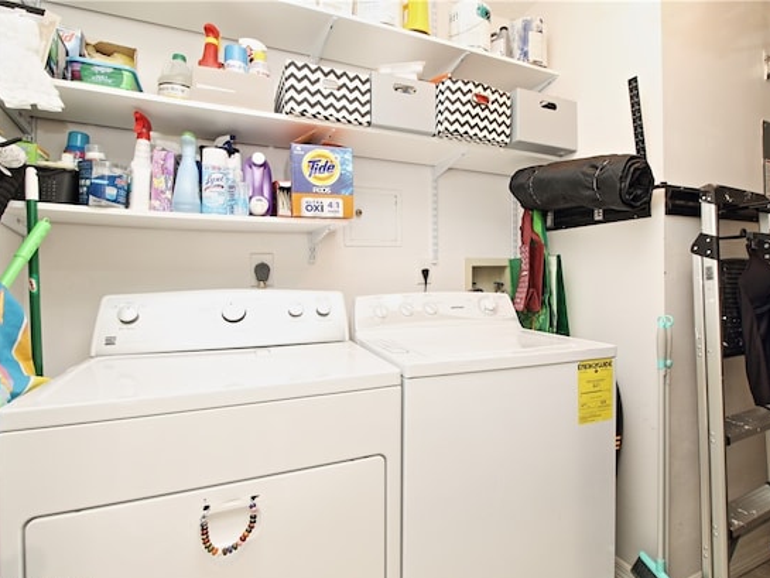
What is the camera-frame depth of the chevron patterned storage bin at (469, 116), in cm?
170.3
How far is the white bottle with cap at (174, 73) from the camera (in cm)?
135.0
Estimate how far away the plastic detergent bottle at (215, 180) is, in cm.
138.2
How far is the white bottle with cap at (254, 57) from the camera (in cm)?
145.4
